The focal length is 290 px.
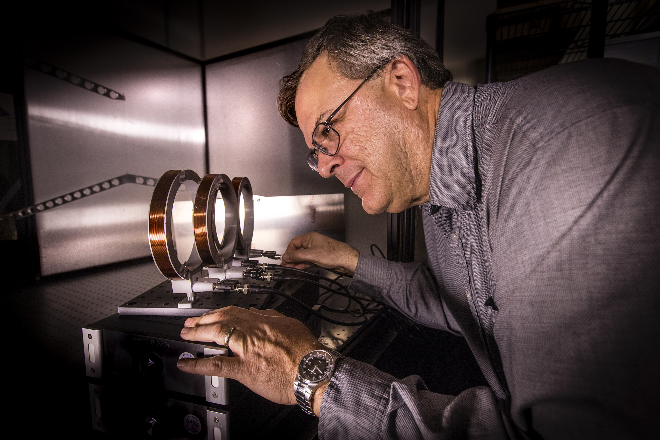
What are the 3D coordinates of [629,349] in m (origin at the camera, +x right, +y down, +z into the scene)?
(0.30, 0.13, 0.30)

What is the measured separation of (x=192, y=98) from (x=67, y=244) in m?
0.67

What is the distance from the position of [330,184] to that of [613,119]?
0.94 m

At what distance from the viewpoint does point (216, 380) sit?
18.2 inches

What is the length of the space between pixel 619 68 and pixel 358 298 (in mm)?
852

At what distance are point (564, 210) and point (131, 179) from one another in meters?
1.10

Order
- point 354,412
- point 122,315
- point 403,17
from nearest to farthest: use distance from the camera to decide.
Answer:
point 354,412 < point 122,315 < point 403,17

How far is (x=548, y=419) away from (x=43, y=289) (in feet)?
3.54

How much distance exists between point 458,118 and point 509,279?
0.38 meters

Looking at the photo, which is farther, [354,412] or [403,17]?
[403,17]

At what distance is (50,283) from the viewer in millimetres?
771

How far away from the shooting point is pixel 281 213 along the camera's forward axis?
1.23 m

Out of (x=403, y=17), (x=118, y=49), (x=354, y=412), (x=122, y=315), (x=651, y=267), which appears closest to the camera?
(x=651, y=267)

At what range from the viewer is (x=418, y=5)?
1085mm

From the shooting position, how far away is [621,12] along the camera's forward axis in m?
1.10

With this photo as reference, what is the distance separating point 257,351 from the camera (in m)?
0.50

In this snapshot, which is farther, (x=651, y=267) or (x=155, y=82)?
(x=155, y=82)

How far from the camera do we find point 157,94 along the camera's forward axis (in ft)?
3.33

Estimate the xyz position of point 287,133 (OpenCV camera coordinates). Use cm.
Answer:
(-17, -35, 120)

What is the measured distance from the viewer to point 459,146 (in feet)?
2.08

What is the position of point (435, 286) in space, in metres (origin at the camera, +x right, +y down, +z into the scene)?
(0.37, 0.23, 1.02)

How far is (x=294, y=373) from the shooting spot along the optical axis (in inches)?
20.1

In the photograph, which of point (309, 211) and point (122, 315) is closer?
point (122, 315)
